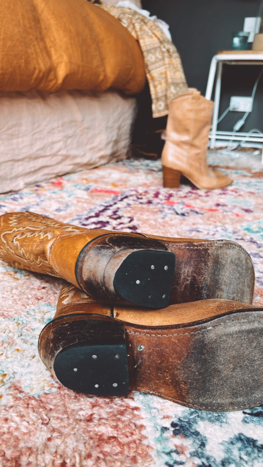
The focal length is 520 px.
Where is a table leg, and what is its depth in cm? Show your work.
Location: (217, 105)
Edge pixels: (212, 148), (220, 61)
Size in the image = sqrt((220 - 212)^2 + (148 - 61)^2) = 87 px
Real size ≈ 34.5 cm
Depth = focal length * real size / size in the image = 520 * 34.5 / 87 = 206.2 cm
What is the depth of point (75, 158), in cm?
153.8
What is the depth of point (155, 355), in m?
0.661
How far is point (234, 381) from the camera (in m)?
0.648
